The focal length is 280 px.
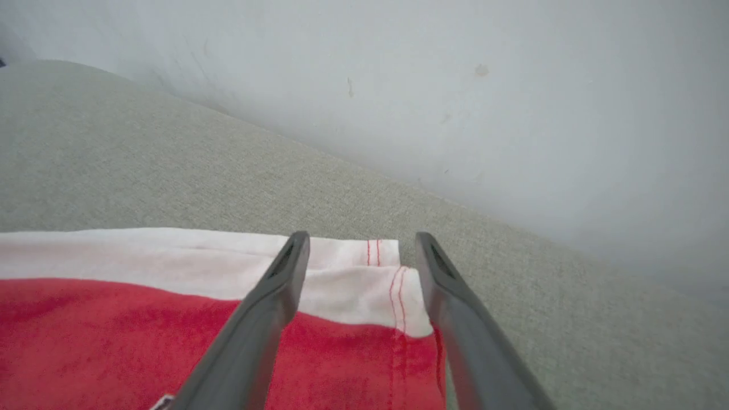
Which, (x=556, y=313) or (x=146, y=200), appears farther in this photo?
(x=146, y=200)

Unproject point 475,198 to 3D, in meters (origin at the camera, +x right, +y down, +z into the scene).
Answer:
(0.120, -0.006, 0.300)

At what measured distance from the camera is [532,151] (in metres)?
0.243

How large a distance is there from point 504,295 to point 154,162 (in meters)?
0.278

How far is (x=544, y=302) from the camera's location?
0.165 m

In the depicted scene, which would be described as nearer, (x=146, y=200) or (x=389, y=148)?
(x=146, y=200)

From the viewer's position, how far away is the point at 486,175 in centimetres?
27.8

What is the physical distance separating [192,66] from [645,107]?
495 millimetres

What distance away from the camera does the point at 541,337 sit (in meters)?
0.151

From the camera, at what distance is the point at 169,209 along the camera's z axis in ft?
0.646

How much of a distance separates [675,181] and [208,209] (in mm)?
342

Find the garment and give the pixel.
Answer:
[342,285]

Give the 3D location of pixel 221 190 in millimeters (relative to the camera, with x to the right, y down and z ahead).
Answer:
(-105, -10, 211)

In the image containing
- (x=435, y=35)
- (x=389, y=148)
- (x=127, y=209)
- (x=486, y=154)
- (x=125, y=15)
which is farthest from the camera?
(x=125, y=15)

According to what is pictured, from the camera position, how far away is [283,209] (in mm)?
199

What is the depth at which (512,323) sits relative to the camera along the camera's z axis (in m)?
0.155

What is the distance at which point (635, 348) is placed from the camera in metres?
0.151

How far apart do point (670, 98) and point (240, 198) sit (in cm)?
29.7
